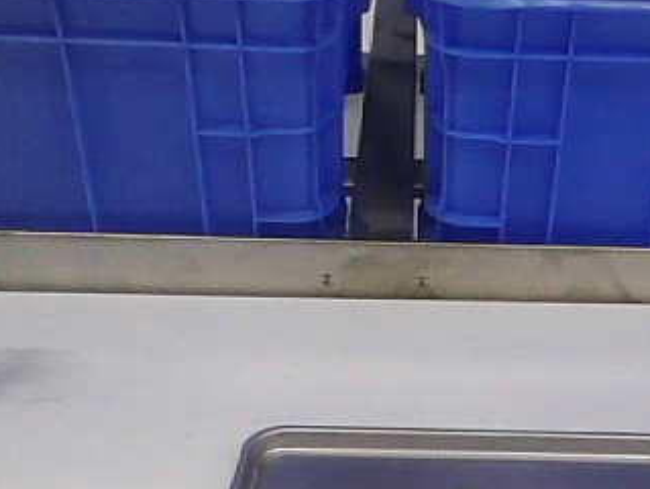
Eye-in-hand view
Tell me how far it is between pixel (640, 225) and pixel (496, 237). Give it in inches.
The distance from pixel (640, 225) to pixel (496, 237) is 3.2 inches.

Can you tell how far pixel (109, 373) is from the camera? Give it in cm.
In this image, the depth of pixel (109, 373) is roughly 52.6 centimetres.

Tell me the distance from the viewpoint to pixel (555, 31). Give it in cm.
Pixel (555, 31) has a depth from the camera of 49.6 centimetres.

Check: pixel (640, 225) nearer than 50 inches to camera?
Yes

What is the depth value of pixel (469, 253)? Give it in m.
The z-distance from the camera to pixel (469, 253) is 0.570 metres.

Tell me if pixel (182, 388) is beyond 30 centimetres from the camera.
Yes

